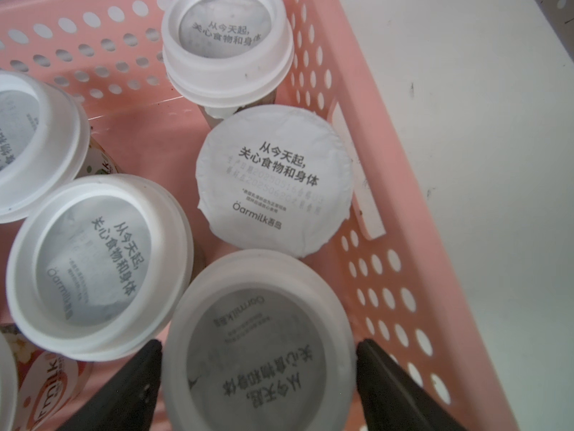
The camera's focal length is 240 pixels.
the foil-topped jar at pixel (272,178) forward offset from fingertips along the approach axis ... 0.043 meters.
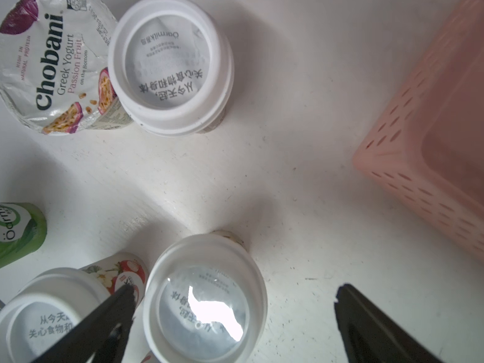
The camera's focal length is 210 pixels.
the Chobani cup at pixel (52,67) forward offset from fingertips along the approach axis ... 0.096 meters.
